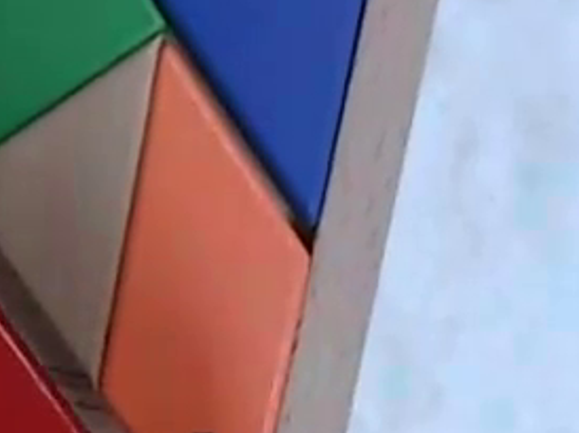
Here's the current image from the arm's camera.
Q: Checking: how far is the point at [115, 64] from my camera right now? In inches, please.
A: About 5.0 in.
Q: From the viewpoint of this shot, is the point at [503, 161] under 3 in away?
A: Nope.
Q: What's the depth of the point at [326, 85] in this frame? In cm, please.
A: Depth: 12.9 cm.
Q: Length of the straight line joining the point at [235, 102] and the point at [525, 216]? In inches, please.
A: The distance is about 1.8 in.
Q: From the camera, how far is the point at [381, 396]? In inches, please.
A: Maybe 5.5 in.
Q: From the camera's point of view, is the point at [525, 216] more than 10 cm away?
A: Yep.
